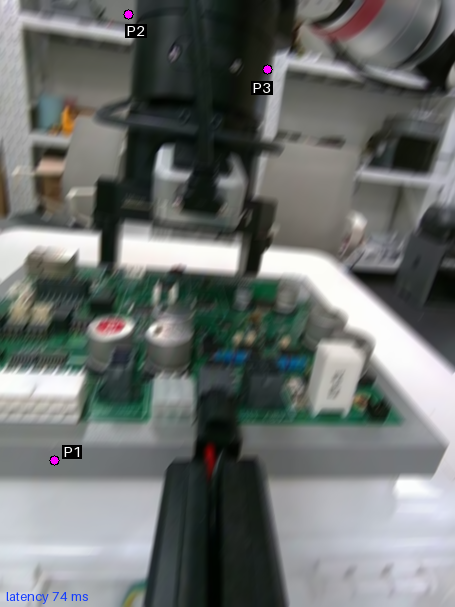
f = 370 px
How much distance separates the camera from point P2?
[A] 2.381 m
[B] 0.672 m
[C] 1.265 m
A
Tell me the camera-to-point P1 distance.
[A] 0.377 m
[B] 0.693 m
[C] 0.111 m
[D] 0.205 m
C
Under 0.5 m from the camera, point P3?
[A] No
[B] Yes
B
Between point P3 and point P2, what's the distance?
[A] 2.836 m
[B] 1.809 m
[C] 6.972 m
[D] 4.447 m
A
